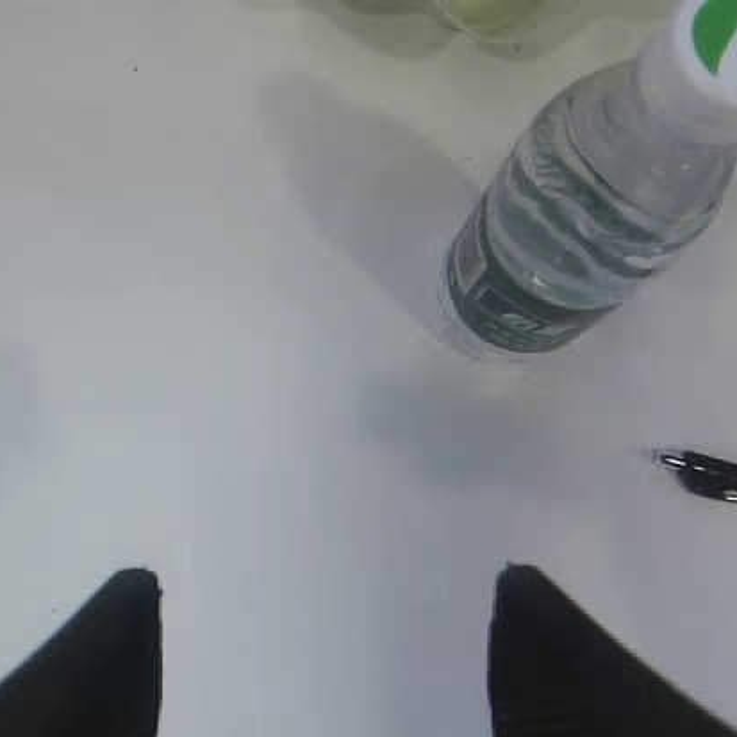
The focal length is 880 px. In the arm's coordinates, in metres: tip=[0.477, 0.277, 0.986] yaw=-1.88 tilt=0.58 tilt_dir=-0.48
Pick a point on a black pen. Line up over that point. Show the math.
Black pen: at (707, 477)
Going straight down, the gripper lands at: (255, 601)
Error right in the image ≈ 0.175 m
Error up in the image ≈ 0.049 m
Image right, in the arm's axes = (cos(yaw), sin(yaw)) = (cos(-1.88), sin(-1.88)) = (-0.304, -0.953)
Image up, in the arm's axes = (-sin(yaw), cos(yaw)) = (0.953, -0.304)
Move = error right × image right + error up × image up = 0.175 × (-0.304, -0.953) + 0.049 × (0.953, -0.304) = (-0.007, -0.182) m
Goal = tip + move = (0.477, 0.277) + (-0.007, -0.182) = (0.470, 0.095) m
Distance to move = √((-0.007)² + (-0.182)²) = 0.182 m
Lined up already (within 0.02 m)? 0.182 ≥ 0.02, so no
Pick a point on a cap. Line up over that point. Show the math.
Cap: at (727, 61)
Going straight down, the gripper lands at: (255, 601)
Error right in the image ≈ 0.089 m
Error up in the image ≈ 0.115 m
Image right, in the arm's axes = (cos(yaw), sin(yaw)) = (cos(-1.88), sin(-1.88)) = (-0.304, -0.953)
Image up, in the arm's axes = (-sin(yaw), cos(yaw)) = (0.953, -0.304)
Move = error right × image right + error up × image up = 0.089 × (-0.304, -0.953) + 0.115 × (0.953, -0.304) = (0.083, -0.120) m
Goal = tip + move = (0.477, 0.277) + (0.083, -0.120) = (0.560, 0.157) m
Distance to move = √(0.083² + (-0.120)²) = 0.146 m
Lined up already (within 0.02 m)? 0.146 ≥ 0.02, so no
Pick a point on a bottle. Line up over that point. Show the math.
Bottle: at (616, 177)
Going straight down, the gripper lands at: (255, 601)
Error right in the image ≈ 0.083 m
Error up in the image ≈ 0.107 m
Image right, in the arm's axes = (cos(yaw), sin(yaw)) = (cos(-1.88), sin(-1.88)) = (-0.304, -0.953)
Image up, in the arm's axes = (-sin(yaw), cos(yaw)) = (0.953, -0.304)
Move = error right × image right + error up × image up = 0.083 × (-0.304, -0.953) + 0.107 × (0.953, -0.304) = (0.077, -0.112) m
Goal = tip + move = (0.477, 0.277) + (0.077, -0.112) = (0.554, 0.165) m
Distance to move = √(0.077² + (-0.112)²) = 0.136 m
Lined up already (within 0.02 m)? 0.136 ≥ 0.02, so no
